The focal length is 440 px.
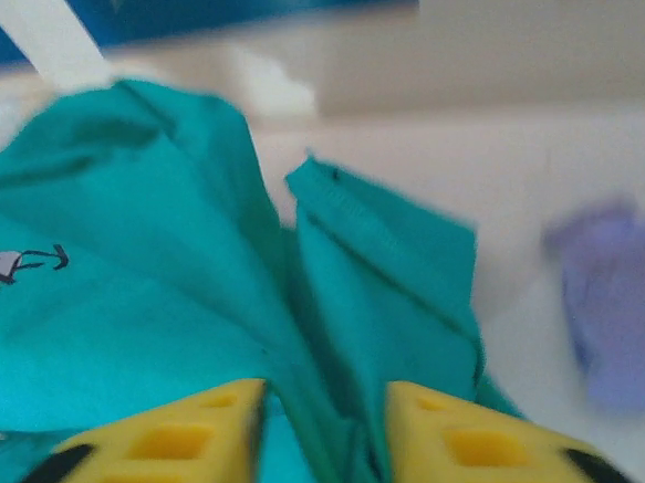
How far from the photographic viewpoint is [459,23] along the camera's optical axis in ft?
1.493

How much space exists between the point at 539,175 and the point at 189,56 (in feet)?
1.442

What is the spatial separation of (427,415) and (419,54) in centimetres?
49.0

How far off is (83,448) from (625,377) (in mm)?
308

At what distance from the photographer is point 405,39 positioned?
0.481 meters

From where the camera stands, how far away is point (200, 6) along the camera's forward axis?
0.496 metres

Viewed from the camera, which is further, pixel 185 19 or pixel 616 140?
pixel 185 19

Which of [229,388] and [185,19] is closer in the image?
[229,388]

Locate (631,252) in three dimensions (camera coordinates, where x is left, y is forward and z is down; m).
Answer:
(-0.224, 0.313, 0.008)

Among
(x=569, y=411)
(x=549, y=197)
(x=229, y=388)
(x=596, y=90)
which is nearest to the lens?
(x=229, y=388)

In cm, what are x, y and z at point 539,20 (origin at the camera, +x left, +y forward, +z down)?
(-21.9, 43.7, -22.3)

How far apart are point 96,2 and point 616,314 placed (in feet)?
2.032

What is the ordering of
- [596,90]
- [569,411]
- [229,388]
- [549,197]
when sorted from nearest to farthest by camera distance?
[229,388]
[569,411]
[549,197]
[596,90]

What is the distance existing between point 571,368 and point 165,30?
1.830 ft

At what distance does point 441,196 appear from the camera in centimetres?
44.6

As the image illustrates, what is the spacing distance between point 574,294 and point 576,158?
17.9 cm

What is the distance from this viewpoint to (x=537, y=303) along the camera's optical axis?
35.3cm

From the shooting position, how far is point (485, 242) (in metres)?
0.400

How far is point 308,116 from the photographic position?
1.926ft

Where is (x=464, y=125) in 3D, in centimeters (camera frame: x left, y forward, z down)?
(-16.3, 49.9, -13.3)

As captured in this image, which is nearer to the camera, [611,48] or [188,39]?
[611,48]

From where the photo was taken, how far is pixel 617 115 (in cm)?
45.0

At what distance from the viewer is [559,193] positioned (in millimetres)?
411
